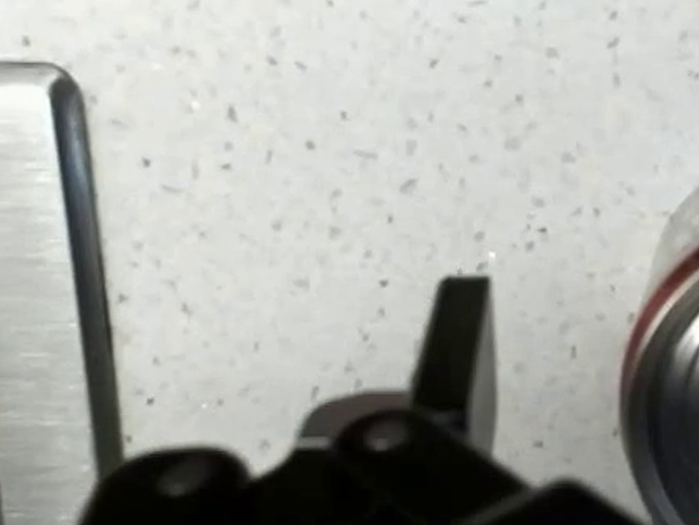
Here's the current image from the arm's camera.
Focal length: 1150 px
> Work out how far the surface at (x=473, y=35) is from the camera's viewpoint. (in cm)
25.1 centimeters, roughly.
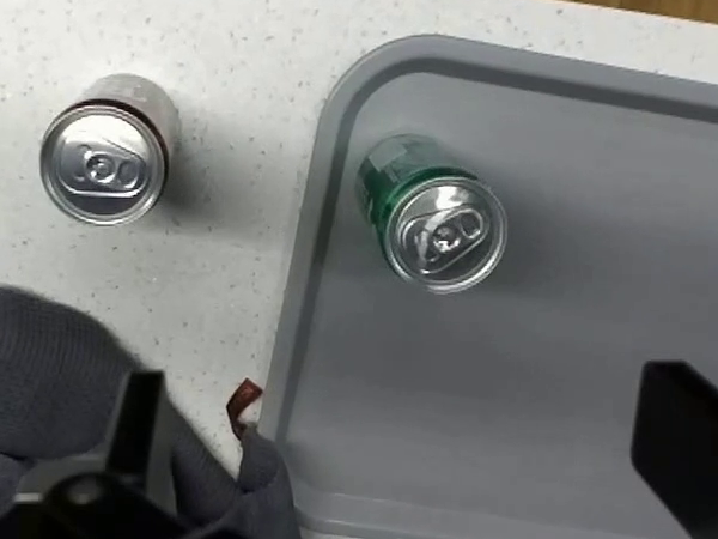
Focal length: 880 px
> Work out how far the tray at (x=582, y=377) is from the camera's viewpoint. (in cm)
54.8 centimeters, roughly.
